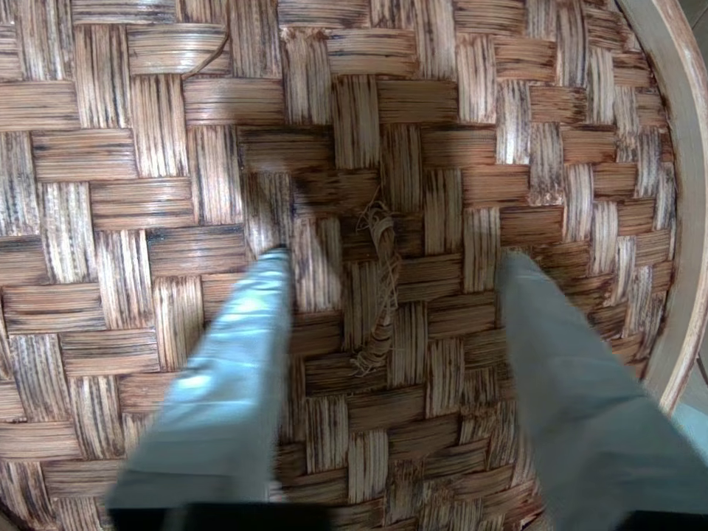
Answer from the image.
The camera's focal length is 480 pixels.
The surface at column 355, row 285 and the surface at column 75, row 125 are 8.5 centimeters apart.
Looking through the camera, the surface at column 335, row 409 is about 14.7 centimeters away.
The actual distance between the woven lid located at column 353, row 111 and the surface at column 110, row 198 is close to 6.9 centimeters.
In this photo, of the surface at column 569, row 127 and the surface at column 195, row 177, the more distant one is the surface at column 569, row 127.
